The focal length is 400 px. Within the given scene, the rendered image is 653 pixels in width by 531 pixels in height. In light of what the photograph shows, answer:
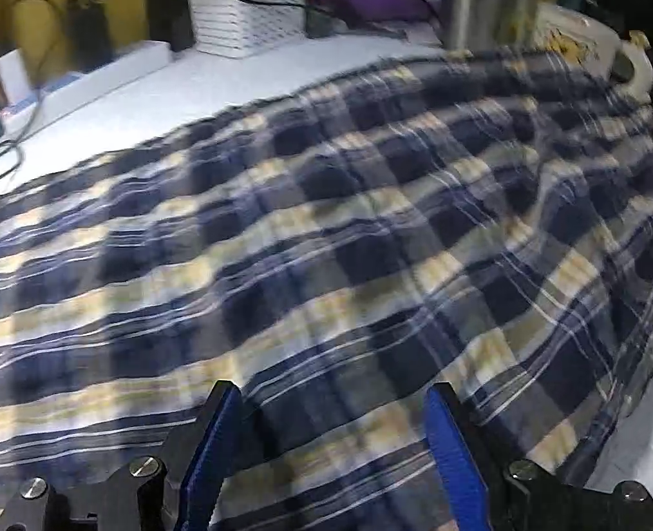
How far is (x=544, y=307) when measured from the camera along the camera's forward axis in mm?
124

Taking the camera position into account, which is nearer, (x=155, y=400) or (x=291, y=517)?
(x=291, y=517)

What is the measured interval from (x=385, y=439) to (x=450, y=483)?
0.03 meters

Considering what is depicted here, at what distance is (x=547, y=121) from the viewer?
8.49 inches

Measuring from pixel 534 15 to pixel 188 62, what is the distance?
1.199 ft

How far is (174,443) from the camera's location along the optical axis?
0.269ft

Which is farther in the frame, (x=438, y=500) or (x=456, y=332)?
(x=456, y=332)

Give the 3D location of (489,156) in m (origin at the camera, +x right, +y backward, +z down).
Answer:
(0.086, -0.194, -0.059)

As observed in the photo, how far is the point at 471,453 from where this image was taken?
7.7 centimetres

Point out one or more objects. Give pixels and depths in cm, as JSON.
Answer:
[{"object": "plaid pants", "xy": [270, 251], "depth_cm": 15.4}]

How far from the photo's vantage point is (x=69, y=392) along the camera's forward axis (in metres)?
0.12

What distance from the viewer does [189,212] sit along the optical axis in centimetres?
17.7

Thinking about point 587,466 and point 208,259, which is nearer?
point 587,466

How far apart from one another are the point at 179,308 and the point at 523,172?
17.4cm

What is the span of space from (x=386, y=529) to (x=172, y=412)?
0.251 feet

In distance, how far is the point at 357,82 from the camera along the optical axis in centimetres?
21.3

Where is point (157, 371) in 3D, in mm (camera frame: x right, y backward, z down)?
(-60, -127, 36)

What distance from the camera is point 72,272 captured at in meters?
0.15
